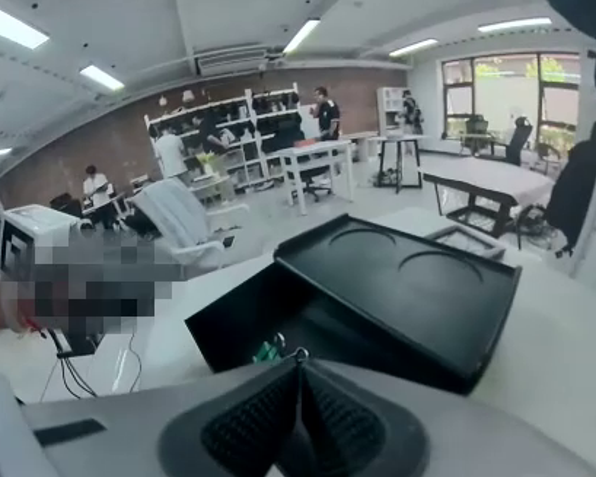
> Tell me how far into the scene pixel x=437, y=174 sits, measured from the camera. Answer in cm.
That's 115.4 centimetres.
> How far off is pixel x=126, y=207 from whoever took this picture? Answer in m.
Depth: 3.768 metres.
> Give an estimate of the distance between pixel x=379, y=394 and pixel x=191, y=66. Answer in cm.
approx 495.7 centimetres
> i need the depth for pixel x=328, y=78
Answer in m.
The depth is 4.223 metres.
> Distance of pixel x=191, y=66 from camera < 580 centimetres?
Yes.
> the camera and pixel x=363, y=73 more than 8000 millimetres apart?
No.
